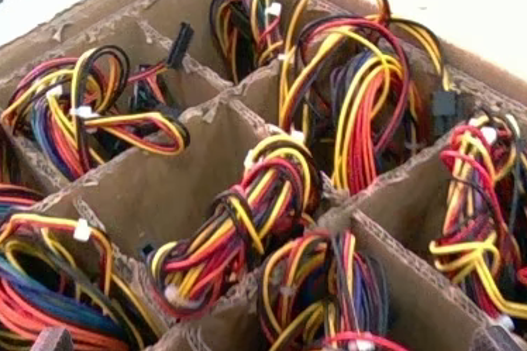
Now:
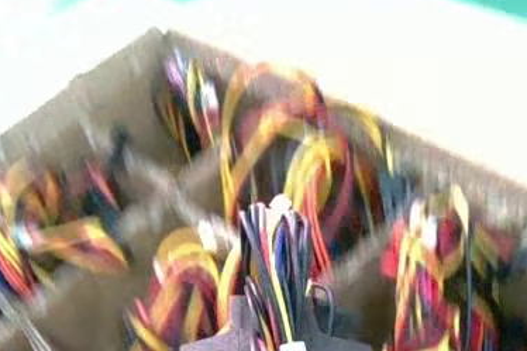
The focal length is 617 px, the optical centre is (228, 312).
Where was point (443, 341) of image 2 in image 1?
[491, 234]
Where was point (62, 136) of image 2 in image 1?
[118, 25]
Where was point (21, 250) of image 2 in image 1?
[79, 123]
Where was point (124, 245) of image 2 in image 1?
[181, 132]
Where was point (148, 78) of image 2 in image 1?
out of view
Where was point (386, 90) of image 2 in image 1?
[448, 16]
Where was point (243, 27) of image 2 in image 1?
out of view
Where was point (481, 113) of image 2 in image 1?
out of view
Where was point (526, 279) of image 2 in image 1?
out of view
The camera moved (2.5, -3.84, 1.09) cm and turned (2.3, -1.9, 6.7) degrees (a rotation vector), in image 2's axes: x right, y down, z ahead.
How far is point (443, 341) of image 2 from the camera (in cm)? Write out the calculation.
Match in image 1: (491, 234)
Lens distortion: small
Without the rotation = (491, 234) rotated by (-2.3, 1.9, -6.7) degrees = (504, 226)
Parallax in y = 226 - 341 = -115 px
Pixels from centre = 226 - 312 = -86 px
Depth = (focal length * move down - pixels from centre * move ahead) / parallax = (617 * (-3.84) - (-86) * 1.09) / (-115) = (-2369.28 - (-93.74)) / (-115) = -2275.54 / (-115) = 19.8 cm
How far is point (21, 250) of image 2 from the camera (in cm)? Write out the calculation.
Match in image 1: (79, 123)
Lens distortion: small
Without the rotation = (79, 123) rotated by (-2.3, 1.9, -6.7) degrees = (83, 168)
Parallax in y = 168 - 250 = -82 px
Pixels from centre = 168 - 312 = -144 px
Depth = (focal length * move down - pixels from centre * move ahead) / parallax = (617 * (-3.84) - (-144) * 1.09) / (-82) = (-2369.28 - (-156.96)) / (-82) = -2212.32 / (-82) = 27.0 cm
